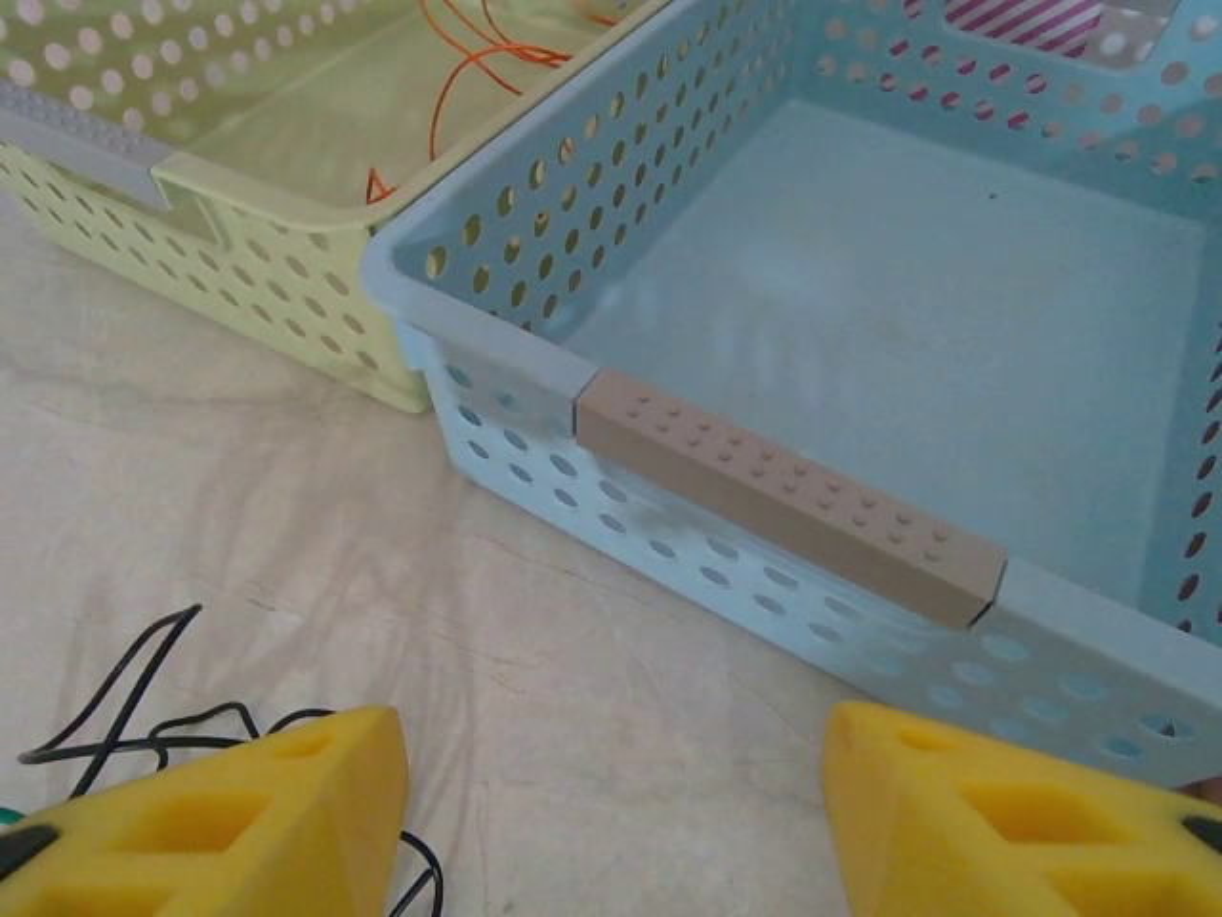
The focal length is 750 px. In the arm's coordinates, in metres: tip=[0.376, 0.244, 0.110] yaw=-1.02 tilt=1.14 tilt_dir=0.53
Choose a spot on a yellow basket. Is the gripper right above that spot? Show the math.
Yellow basket: pixel (205, 214)
Going straight down, the gripper lands at: (598, 886)
Error right in the image ≈ -0.107 m
Error up in the image ≈ 0.148 m
Image right, in the arm's axes = (cos(yaw), sin(yaw)) = (cos(-1.02), sin(-1.02)) = (0.523, -0.852)
Image up, in the arm's axes = (-sin(yaw), cos(yaw)) = (0.852, 0.523)
Move = error right × image right + error up × image up = -0.107 × (0.523, -0.852) + 0.148 × (0.852, 0.523) = (0.070, 0.169) m
New position = tip + move = (0.376, 0.244) + (0.070, 0.169) = (0.446, 0.413) m
Distance to move = √(0.070² + 0.169²) = 0.183 m
Lined up (within 0.02 m)? 0.183 ≥ 0.02, so no
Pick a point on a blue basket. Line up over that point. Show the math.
Blue basket: pixel (875, 243)
Going straight down, the gripper lands at: (598, 886)
Error right in the image ≈ 0.111 m
Error up in the image ≈ 0.225 m
Image right, in the arm's axes = (cos(yaw), sin(yaw)) = (cos(-1.02), sin(-1.02)) = (0.523, -0.852)
Image up, in the arm's axes = (-sin(yaw), cos(yaw)) = (0.852, 0.523)
Move = error right × image right + error up × image up = 0.111 × (0.523, -0.852) + 0.225 × (0.852, 0.523) = (0.250, 0.023) m
New position = tip + move = (0.376, 0.244) + (0.250, 0.023) = (0.626, 0.267) m
Distance to move = √(0.250² + 0.023²) = 0.251 m
Already lined up (within 0.02 m)? 0.251 ≥ 0.02, so no
